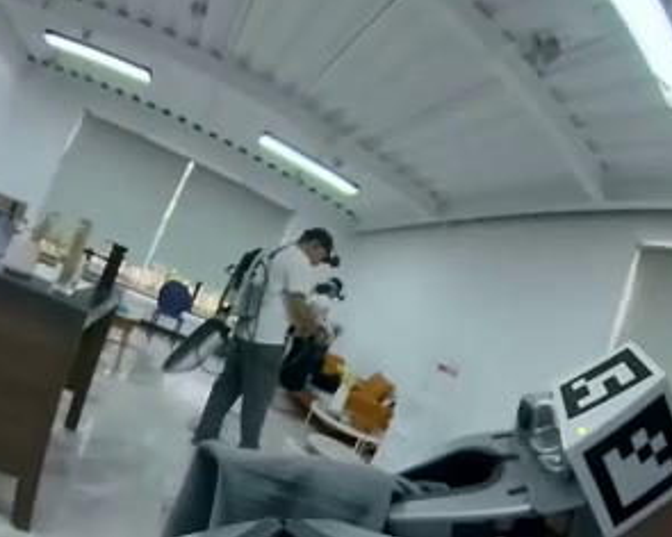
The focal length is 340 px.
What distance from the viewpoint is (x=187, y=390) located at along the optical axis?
2630 millimetres

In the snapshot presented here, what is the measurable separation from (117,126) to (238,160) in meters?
1.850

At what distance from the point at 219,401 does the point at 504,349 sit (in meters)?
2.306

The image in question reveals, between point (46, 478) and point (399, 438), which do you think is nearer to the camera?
point (46, 478)

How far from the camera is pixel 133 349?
3.055m

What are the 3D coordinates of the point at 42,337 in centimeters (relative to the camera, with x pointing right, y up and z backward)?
(-71.4, -13.8, -64.8)

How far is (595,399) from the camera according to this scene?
16.3 centimetres

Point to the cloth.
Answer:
(265, 485)

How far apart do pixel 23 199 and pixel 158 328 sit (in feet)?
9.004

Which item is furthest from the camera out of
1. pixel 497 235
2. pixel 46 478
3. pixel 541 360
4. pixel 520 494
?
pixel 497 235

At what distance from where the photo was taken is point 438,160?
135.08 inches

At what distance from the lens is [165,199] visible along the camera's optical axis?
4.717 m

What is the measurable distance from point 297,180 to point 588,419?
5.530 m

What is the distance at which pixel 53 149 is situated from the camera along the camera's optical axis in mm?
3931

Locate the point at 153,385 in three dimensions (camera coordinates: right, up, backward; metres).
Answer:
(-1.431, -0.890, -2.351)

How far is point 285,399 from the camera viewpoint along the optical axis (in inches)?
140.94

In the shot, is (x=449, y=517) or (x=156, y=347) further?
(x=156, y=347)

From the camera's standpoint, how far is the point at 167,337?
4322 mm
